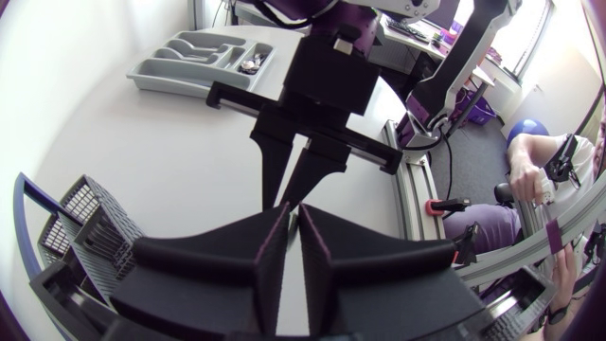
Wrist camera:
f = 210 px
(1) Is it the case that point (x=388, y=121) is closer to the camera than point (x=305, y=110)? True or false?
Solution: False
(2) Which one is closer up, point (x=253, y=190) or point (x=418, y=51)?
Solution: point (x=253, y=190)
(3) More than 0.4 m between the camera and point (x=336, y=152)? True or false?
Solution: False
(4) Depth to point (x=184, y=83), please. (in metres) Digits only.
Solution: 0.411
(5) Point (x=418, y=51) is how far from point (x=388, y=121) (metres)? Digits only.
Solution: 2.018
(6) depth of point (x=127, y=190)
(in metres) Digits only.
Solution: 0.297
(7) Point (x=253, y=190) from point (x=305, y=110), distance (metres)? Digits only.
Solution: 0.231
